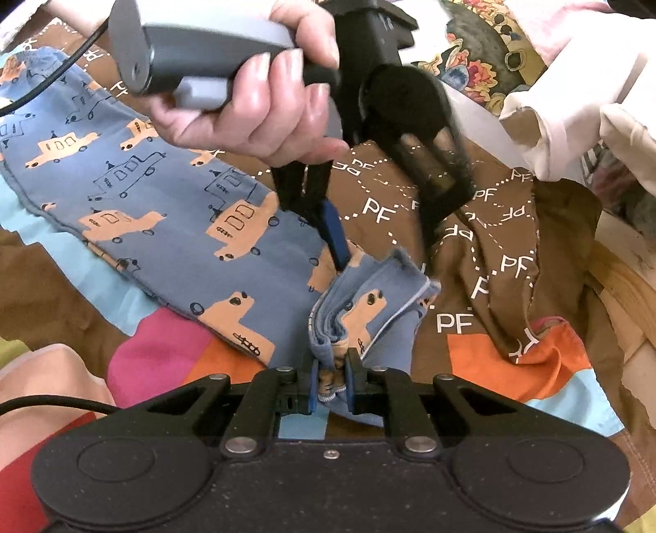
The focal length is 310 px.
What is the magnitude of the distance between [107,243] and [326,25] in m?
0.18

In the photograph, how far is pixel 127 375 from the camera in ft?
0.40

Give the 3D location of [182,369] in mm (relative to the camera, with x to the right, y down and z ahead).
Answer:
(-76, 43, 136)

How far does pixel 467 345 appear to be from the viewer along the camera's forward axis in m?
0.22

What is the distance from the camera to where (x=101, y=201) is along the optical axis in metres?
0.19

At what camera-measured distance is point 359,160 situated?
441 mm

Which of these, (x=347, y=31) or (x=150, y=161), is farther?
(x=150, y=161)

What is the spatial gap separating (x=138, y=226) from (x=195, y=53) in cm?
15.5

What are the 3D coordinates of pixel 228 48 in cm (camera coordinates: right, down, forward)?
(-3.9, -8.9, 8.5)

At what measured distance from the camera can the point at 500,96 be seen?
477 mm

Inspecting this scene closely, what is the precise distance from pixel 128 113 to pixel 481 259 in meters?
0.44

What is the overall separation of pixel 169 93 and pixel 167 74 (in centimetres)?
1.2

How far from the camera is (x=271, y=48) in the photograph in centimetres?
9.9

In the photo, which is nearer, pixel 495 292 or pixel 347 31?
pixel 347 31

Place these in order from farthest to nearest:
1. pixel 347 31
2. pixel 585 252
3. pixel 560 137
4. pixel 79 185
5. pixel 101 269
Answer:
pixel 585 252 > pixel 560 137 > pixel 79 185 > pixel 101 269 > pixel 347 31

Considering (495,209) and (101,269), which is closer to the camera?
(101,269)

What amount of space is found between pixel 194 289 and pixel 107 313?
0.189ft

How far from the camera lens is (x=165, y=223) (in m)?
0.21

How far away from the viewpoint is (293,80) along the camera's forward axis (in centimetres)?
10.3

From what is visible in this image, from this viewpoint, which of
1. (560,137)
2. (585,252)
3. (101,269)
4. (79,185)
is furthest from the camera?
(585,252)

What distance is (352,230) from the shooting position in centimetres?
29.2

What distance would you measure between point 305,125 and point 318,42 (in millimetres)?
41

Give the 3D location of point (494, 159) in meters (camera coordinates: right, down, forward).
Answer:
(0.304, -0.236, 0.484)
